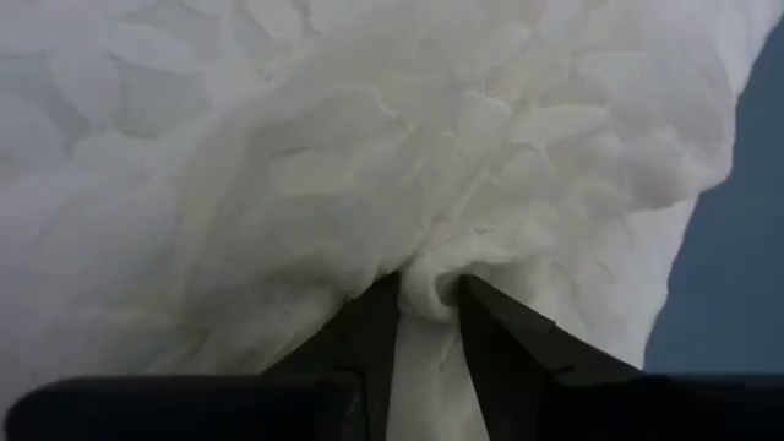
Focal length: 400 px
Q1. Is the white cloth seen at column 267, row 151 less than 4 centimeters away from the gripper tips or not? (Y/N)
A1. N

